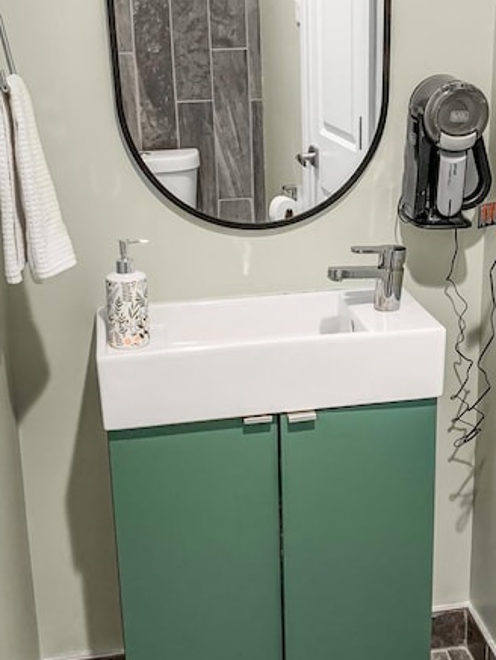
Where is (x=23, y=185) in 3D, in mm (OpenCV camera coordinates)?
(-375, -244, 1705)

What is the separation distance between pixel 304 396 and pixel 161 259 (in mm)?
425

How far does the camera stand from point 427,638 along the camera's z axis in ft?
6.87

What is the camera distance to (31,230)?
1.73m

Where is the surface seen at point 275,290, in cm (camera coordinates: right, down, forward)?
(6, -8, 210)

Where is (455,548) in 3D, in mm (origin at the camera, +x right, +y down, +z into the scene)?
(489, 515, 2359)

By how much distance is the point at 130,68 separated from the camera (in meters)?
1.91

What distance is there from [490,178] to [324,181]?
13.1 inches

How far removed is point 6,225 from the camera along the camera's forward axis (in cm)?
172

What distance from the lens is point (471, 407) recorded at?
2.23 metres

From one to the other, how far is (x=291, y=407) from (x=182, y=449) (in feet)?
0.71

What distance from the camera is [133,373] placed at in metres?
1.80

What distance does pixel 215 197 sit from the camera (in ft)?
6.58

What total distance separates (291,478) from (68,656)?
765mm

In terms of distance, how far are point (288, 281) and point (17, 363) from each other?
1.89 feet

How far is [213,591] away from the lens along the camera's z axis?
1.98m

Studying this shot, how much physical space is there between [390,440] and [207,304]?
46 centimetres

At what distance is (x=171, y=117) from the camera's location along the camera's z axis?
6.37 ft
